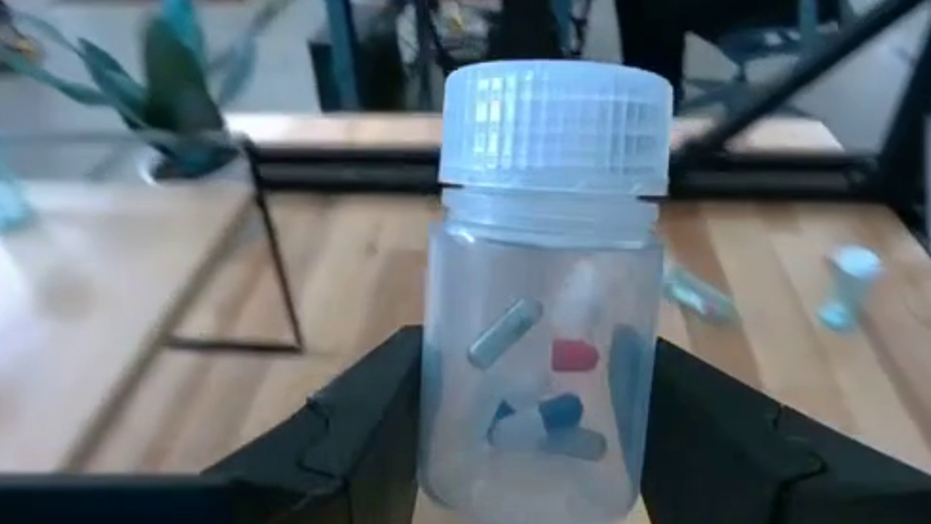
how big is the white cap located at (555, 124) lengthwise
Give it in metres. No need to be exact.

0.03 meters.

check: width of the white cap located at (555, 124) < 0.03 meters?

Yes.

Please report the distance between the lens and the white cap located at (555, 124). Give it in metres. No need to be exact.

0.08 meters.

